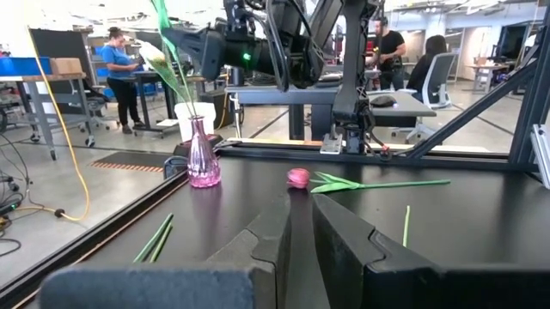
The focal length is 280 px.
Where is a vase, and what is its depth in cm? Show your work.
Position in the image: (203, 166)
Opposite edges: (204, 130), (204, 187)
Apparent size = 187 − 130 = 57 px
True size ≈ 11.8 cm
Distance = focal length × true size / apparent size = 280 × 11.8 / 57 = 58.0 cm
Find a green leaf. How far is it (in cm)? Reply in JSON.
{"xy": [339, 185], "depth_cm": 55.1}
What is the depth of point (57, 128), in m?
3.61
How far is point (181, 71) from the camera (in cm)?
48.9
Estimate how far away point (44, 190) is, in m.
2.56
